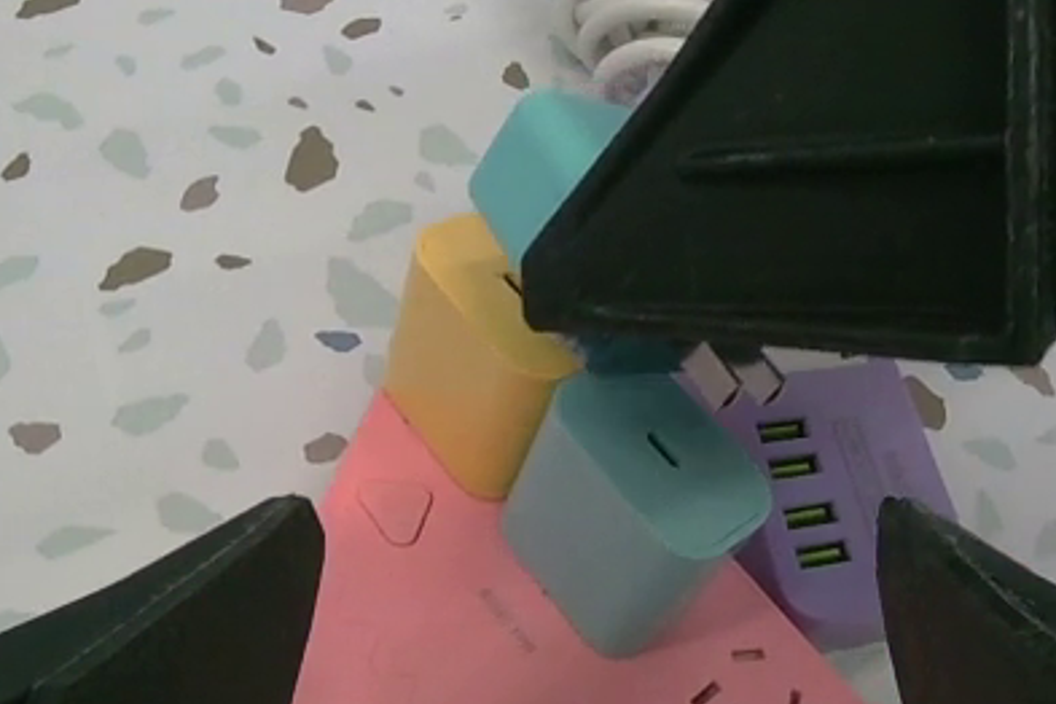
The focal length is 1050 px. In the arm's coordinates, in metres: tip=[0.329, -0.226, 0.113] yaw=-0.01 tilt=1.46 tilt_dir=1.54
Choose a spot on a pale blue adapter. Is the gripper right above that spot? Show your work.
Pale blue adapter: at (640, 490)
Going straight down, the gripper lands at: (550, 669)
Error right in the picture ~ 0.011 m
Error up in the picture ~ 0.018 m
Picture right, in the arm's axes = (cos(yaw), sin(yaw)) = (cos(-0.01), sin(-0.01)) = (1.000, -0.010)
Picture up, in the arm's axes = (-sin(yaw), cos(yaw)) = (0.010, 1.000)
Move = error right * picture right + error up * picture up = 0.011 * (1.000, -0.010) + 0.018 * (0.010, 1.000) = (0.011, 0.018) m
Target = tip + move = (0.329, -0.226) + (0.011, 0.018) = (0.340, -0.208) m
Distance to move = sqrt(0.011**2 + 0.018**2) = 0.021 m
Lined up (within 0.02 m)? 0.021 >= 0.02, so no
